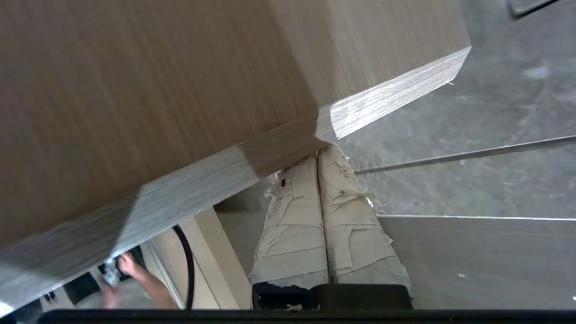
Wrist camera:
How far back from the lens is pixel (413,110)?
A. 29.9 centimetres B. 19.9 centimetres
A
